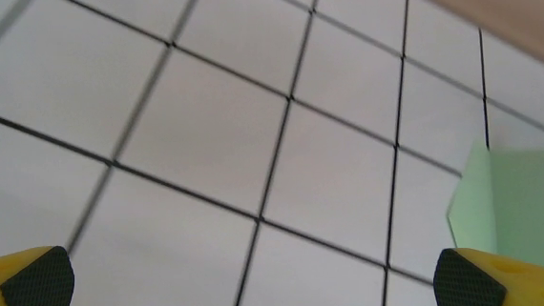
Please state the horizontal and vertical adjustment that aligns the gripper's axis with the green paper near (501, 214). right 21.4 centimetres / down 13.5 centimetres
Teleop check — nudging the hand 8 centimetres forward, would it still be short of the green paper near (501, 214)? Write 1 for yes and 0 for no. 1
